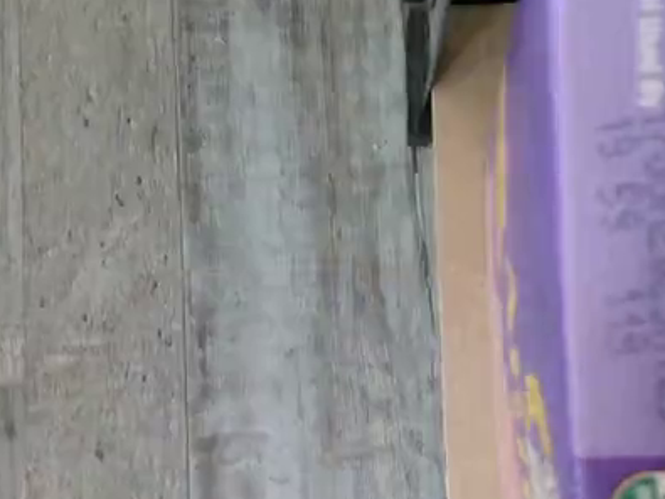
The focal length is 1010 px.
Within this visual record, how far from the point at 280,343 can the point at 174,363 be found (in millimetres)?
39

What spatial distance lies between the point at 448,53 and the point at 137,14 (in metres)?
0.14

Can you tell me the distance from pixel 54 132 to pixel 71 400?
0.10 metres

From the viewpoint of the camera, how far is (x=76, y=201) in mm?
379

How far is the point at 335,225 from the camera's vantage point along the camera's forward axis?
37.7cm

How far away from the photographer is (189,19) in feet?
1.25

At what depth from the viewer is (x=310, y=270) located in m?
0.38

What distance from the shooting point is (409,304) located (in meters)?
0.37

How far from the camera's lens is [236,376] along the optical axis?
374mm

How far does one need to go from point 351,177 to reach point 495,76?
89 mm

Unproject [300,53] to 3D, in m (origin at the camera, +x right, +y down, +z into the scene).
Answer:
(-0.012, -0.074, 0.380)

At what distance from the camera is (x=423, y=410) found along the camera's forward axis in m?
0.37

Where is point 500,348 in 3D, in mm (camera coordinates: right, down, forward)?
(43, 25, 258)

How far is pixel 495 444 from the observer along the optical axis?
298 mm

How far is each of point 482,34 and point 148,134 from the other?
0.453 ft

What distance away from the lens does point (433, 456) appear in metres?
0.37

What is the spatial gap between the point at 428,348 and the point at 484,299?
3.07 inches

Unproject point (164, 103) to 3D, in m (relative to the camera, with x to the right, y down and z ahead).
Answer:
(-0.062, -0.054, 0.381)

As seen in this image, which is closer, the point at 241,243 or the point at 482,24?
the point at 482,24
